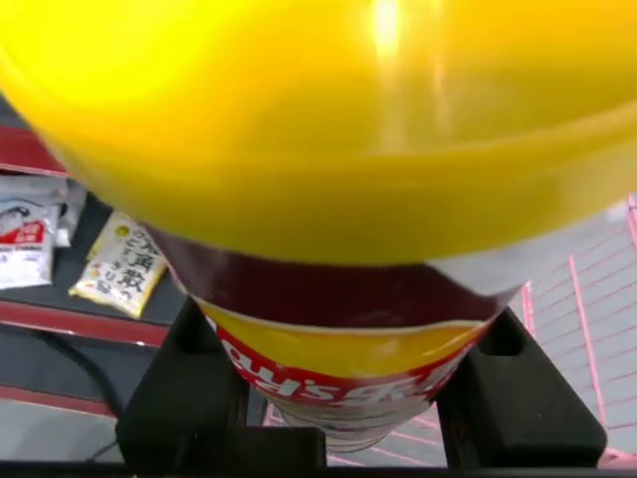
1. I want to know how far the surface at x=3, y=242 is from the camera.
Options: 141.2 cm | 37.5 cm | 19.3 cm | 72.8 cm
72.8 cm
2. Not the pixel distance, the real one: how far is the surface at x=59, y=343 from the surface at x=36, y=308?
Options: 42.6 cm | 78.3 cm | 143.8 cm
42.6 cm
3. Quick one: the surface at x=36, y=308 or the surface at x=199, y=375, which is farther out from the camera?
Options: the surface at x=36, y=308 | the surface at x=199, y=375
the surface at x=36, y=308
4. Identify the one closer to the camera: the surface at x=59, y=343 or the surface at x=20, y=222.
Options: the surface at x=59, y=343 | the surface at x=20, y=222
the surface at x=20, y=222
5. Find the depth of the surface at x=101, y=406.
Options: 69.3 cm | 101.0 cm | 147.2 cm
101.0 cm
